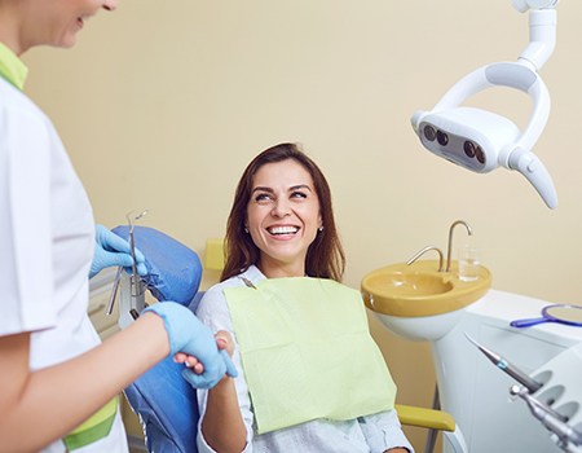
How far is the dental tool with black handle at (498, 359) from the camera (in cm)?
78.9
